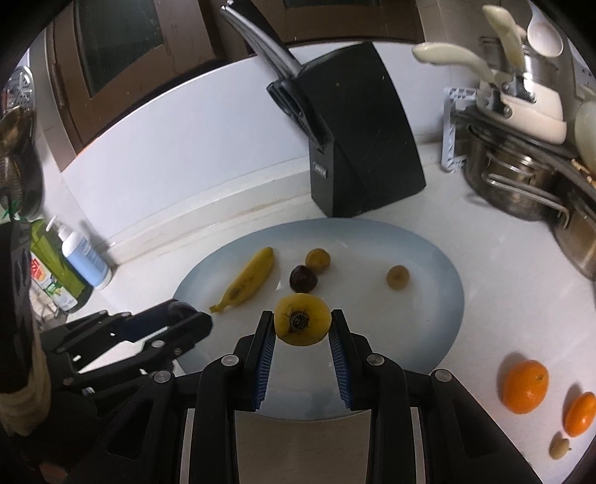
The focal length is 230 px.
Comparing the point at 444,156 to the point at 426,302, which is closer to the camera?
the point at 426,302

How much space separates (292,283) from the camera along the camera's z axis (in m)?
0.229

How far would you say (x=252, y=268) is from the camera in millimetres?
244

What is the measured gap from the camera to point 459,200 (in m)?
0.295

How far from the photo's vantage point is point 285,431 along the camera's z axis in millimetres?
145

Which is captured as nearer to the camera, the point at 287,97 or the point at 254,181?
the point at 287,97

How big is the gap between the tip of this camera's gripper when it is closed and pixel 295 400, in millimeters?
82

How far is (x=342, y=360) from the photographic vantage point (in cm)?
8.1

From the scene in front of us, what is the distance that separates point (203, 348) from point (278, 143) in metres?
0.305

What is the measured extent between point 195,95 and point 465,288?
42.3 centimetres

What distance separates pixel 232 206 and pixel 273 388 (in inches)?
11.65

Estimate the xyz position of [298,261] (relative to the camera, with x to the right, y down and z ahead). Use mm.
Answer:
(-4, 6, 269)

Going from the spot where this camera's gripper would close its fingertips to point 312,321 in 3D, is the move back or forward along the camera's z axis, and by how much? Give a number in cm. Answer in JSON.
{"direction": "back", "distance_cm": 2.4}

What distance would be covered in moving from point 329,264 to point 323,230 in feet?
0.171

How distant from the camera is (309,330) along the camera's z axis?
103 mm

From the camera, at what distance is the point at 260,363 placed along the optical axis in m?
0.080

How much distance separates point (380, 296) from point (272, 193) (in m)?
0.247

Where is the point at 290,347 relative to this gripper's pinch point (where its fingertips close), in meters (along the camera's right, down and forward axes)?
(-0.011, 0.046, 0.067)

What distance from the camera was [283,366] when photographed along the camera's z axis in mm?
184

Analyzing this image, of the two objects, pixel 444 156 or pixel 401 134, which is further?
pixel 444 156

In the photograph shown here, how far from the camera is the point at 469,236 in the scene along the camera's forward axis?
24.1cm

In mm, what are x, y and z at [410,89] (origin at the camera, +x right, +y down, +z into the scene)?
(191, -290, 289)

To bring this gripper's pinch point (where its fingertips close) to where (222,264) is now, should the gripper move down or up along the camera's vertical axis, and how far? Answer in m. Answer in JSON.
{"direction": "up", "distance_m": 0.026}

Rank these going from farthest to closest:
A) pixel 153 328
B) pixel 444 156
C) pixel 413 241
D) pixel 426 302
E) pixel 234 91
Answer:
pixel 444 156, pixel 234 91, pixel 413 241, pixel 426 302, pixel 153 328

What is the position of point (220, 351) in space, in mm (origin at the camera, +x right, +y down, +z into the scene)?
(-80, 94, 204)

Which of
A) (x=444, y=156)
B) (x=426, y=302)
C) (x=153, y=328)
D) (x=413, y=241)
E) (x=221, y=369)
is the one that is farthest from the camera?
(x=444, y=156)

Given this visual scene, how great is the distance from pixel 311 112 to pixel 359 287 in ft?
0.623
